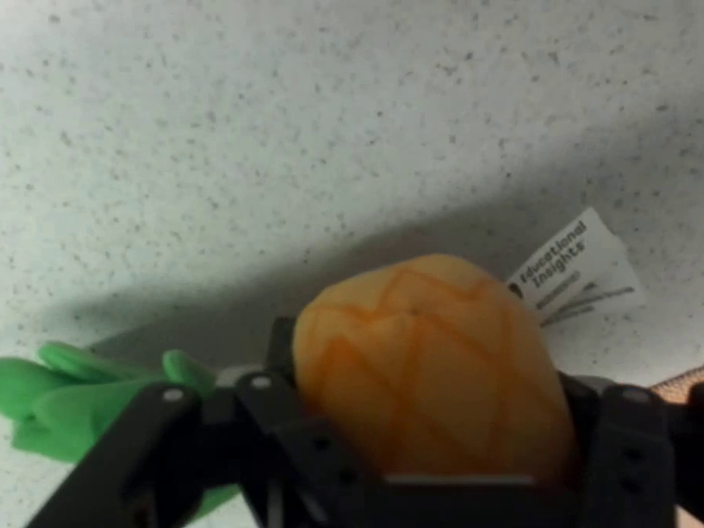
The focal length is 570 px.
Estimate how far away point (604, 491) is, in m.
0.084
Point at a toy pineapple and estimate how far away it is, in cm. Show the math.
Pixel: (436, 334)
Endpoints: (292, 358), (556, 372)
Apparent size = √((556 − 292)² + (372 − 358)²) = 264 px
Actual size ≈ 5.9 cm
Depth = focal length × actual size ÷ apparent size = 570 × 5.9 ÷ 264 = 12.7 cm
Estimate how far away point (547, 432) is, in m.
0.099
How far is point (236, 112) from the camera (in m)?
0.152
